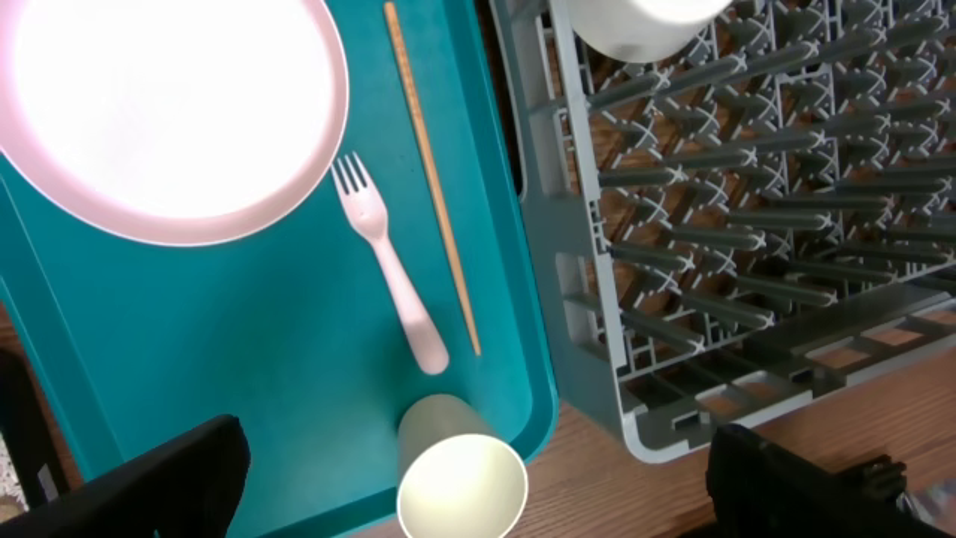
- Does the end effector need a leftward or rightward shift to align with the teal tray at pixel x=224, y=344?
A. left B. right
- A
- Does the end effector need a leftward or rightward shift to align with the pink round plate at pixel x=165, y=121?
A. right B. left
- B
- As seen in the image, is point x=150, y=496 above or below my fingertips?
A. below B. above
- A
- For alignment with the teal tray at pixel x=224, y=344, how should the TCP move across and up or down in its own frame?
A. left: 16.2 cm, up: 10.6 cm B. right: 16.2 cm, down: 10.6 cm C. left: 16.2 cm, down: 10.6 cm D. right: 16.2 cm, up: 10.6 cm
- C
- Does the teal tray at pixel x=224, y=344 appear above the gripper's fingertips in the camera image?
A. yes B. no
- A
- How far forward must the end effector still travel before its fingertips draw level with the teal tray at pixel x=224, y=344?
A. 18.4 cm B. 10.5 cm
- A
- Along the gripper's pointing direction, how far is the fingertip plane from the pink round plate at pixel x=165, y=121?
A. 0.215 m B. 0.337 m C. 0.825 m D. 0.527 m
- A
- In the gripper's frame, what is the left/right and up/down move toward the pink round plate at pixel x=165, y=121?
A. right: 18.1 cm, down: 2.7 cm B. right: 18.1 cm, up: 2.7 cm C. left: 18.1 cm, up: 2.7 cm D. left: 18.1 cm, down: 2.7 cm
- C
